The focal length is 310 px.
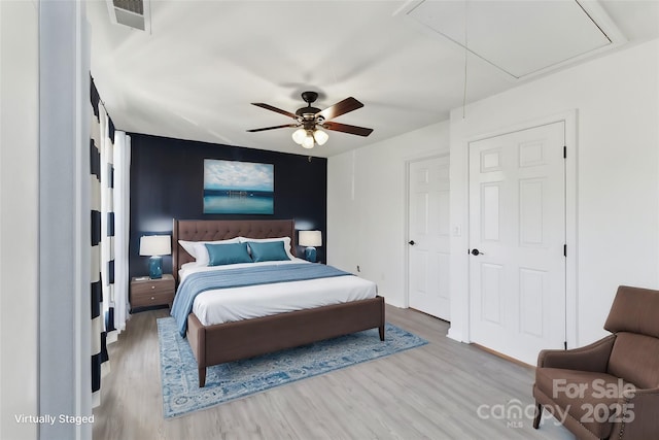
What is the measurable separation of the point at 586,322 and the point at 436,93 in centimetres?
227

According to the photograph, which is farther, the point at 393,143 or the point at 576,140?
the point at 393,143

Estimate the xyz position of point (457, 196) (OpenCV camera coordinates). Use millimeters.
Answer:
(1384, -256, 3363)

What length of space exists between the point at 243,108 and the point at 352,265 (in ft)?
10.5

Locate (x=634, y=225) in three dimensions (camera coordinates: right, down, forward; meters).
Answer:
(2.11, 0.04, 2.16)

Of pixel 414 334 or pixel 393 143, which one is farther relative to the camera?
pixel 393 143

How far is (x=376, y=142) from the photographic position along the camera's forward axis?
4.85 meters

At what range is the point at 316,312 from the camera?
2920mm

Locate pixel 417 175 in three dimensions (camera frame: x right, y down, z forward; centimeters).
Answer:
(122, -61, 431)

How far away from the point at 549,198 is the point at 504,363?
1.51 meters

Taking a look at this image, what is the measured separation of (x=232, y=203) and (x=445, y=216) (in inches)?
127

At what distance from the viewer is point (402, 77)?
2604 mm

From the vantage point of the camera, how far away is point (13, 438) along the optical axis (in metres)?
0.50

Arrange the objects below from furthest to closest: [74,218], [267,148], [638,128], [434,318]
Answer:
[267,148], [434,318], [638,128], [74,218]

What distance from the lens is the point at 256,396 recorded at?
7.50ft

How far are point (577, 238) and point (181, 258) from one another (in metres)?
4.57

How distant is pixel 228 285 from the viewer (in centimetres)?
293

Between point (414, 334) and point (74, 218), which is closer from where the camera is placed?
point (74, 218)

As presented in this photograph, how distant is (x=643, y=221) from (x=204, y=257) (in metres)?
4.37

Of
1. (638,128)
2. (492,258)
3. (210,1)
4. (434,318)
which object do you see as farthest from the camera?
(434,318)

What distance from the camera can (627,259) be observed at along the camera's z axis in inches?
86.2

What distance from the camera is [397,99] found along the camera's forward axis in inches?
121

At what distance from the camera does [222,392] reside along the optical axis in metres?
2.32
